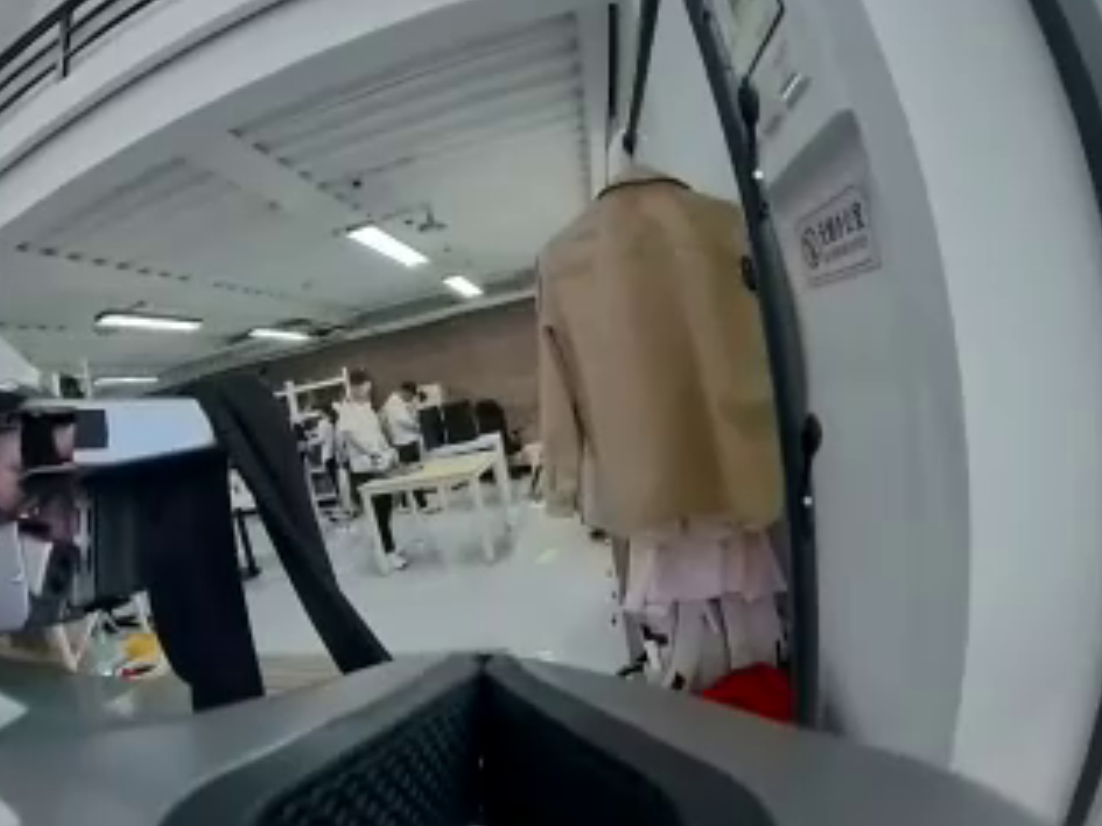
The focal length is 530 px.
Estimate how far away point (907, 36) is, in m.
0.407
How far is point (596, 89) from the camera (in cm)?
261.1
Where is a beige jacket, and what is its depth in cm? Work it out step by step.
Position in the image: (659, 439)
Endpoints: (638, 181), (667, 530)
Apparent span = √((667 − 638)² + (530 − 181)²) = 350 px
Real span ≈ 73.2 cm
Depth = focal length × real span ÷ apparent span = 530 × 73.2 ÷ 350 = 110.8 cm
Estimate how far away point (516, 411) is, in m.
5.639
